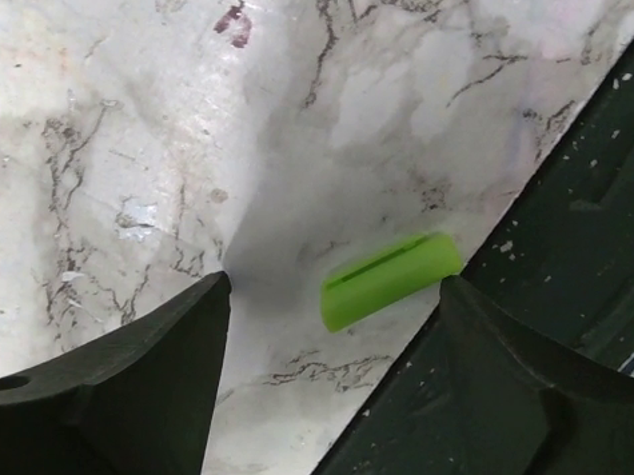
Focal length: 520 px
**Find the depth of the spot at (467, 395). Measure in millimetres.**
Roughly 111mm

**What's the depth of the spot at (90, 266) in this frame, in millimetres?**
Roughly 159mm

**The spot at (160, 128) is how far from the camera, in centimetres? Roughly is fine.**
Roughly 14cm

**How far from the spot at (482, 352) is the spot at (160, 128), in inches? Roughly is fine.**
Roughly 4in

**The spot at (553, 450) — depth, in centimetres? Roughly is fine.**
Roughly 6cm

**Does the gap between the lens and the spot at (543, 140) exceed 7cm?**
Yes

